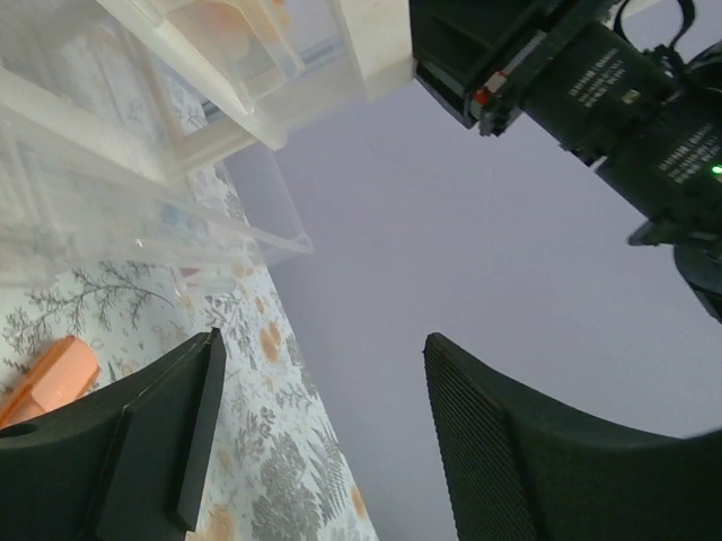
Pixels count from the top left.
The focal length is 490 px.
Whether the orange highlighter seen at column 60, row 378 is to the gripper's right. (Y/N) N.
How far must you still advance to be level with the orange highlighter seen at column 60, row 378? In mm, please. 26 mm.
